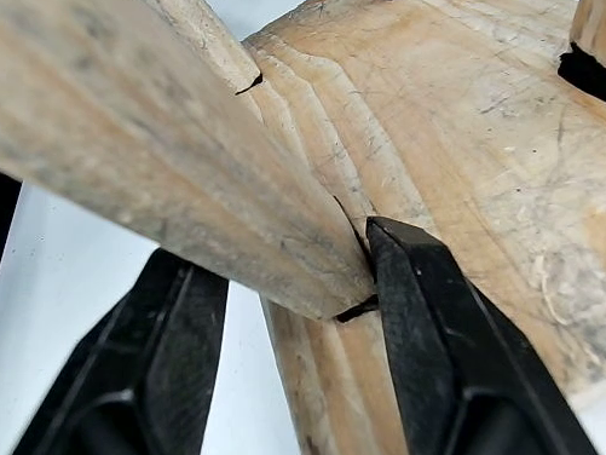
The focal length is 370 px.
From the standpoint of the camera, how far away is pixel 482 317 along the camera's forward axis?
6.1 cm

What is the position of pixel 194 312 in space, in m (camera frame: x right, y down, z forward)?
(-0.019, 0.015, 0.065)

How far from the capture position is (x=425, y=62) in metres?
0.15

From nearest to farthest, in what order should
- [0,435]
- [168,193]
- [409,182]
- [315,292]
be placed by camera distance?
[168,193], [315,292], [409,182], [0,435]

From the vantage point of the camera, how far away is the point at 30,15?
0.04 metres

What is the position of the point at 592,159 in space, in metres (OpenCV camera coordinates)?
(0.075, -0.018, 0.097)

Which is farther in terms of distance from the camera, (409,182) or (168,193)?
(409,182)

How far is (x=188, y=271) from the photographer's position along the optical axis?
0.07 m

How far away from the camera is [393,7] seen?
197 millimetres

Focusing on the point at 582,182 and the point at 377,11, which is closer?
the point at 582,182

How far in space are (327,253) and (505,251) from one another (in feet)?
0.15

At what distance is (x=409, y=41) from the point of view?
0.547 feet

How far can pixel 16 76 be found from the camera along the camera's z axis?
0.136ft

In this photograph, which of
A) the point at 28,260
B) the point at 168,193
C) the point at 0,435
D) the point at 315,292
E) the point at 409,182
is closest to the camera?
the point at 168,193

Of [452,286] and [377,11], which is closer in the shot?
[452,286]

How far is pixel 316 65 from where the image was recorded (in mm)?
188

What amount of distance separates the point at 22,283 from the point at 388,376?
270 millimetres

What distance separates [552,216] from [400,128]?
58mm

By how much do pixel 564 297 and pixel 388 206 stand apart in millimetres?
49

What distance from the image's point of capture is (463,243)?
0.10 m

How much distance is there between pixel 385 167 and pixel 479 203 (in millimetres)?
33

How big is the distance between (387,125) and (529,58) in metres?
0.05

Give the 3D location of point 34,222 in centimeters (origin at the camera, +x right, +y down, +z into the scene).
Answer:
(-22.5, -0.5, 30.4)
